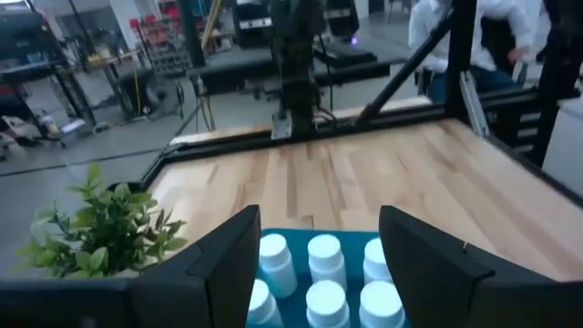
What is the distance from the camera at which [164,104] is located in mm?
3810

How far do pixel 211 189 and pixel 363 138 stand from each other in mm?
361

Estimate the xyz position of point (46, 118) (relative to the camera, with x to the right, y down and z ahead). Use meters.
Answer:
(-2.860, -0.551, 3.362)

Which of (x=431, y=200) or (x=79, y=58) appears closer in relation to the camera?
(x=431, y=200)

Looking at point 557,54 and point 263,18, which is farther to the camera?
point 557,54

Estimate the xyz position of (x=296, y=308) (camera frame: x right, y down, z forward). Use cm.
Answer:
(0.3, 15.8, 32.9)

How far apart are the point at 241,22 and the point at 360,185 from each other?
0.326 metres

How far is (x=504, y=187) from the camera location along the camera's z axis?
1.503ft

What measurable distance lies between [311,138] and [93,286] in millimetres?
690

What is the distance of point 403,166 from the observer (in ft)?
1.826

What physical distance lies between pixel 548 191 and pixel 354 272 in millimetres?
329

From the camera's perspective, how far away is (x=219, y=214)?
20.11 inches

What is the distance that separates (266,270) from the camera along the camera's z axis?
1.062 feet

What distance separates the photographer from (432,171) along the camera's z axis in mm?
527

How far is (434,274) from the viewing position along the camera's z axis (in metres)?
0.072

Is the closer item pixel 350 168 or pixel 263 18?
pixel 263 18

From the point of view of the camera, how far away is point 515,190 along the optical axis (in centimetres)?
44.6
